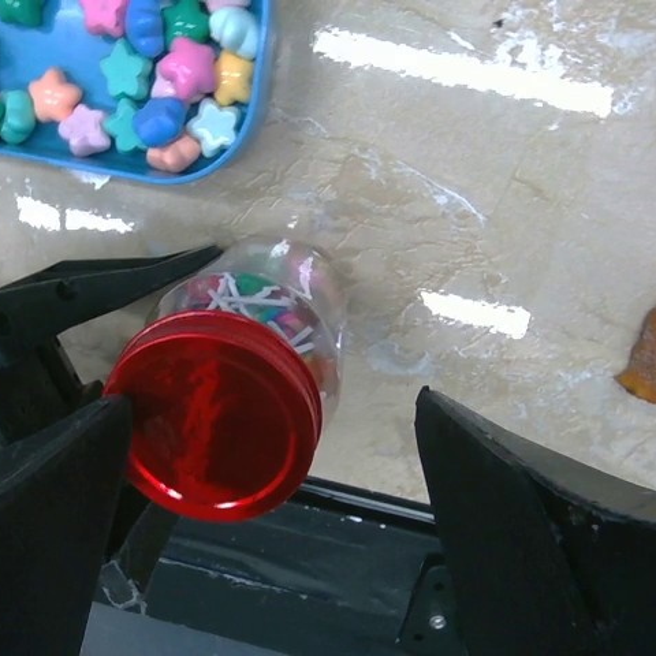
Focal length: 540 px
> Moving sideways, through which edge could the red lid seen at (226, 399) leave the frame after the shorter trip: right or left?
left
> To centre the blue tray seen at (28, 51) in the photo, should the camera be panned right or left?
left
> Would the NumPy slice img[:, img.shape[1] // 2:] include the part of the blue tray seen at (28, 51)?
no
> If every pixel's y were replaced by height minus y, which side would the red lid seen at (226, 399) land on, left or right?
left
